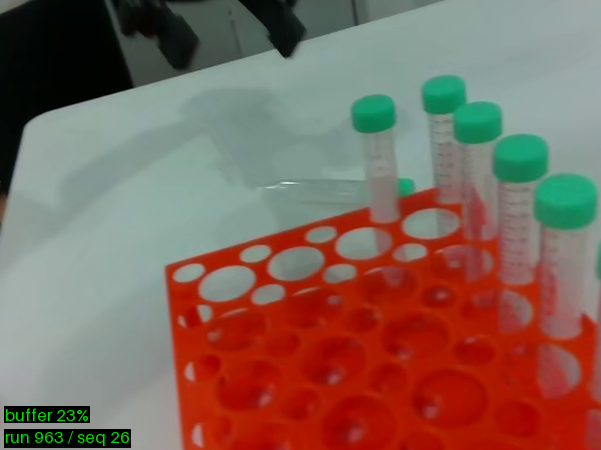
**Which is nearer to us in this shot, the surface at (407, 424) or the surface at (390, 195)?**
surface at (407, 424)

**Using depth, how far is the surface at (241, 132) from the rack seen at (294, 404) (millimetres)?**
357

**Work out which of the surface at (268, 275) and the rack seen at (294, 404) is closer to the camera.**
rack seen at (294, 404)

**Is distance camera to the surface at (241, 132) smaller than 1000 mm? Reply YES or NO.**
YES.

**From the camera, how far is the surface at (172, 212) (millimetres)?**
521

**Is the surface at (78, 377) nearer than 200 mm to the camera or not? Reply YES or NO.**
NO.

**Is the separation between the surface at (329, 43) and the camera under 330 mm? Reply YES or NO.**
NO.

